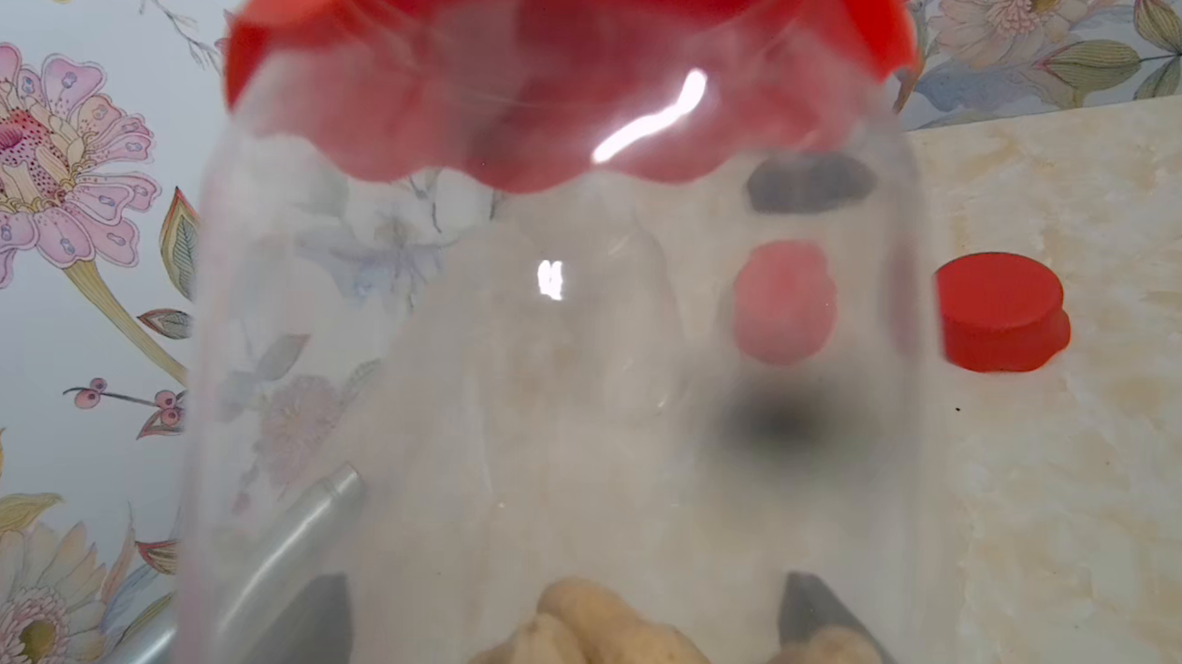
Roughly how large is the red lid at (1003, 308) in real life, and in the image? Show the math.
Real size ≈ 6.9 cm
Edges: (997, 253), (1011, 371)
Size in pixels = √((1011 − 997)² + (371 − 253)²) = 119 px
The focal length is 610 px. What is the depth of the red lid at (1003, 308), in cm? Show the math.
Distance = focal length × real size ÷ size in pixels = 610 × 6.9 ÷ 119 = 35.4 cm
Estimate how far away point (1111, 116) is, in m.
0.480
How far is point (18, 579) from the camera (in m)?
0.365
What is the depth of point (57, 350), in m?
0.385
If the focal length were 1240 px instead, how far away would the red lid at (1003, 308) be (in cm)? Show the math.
Distance = focal length × real size ÷ size in pixels = 1240 × 6.9 ÷ 119 = 71.9 cm
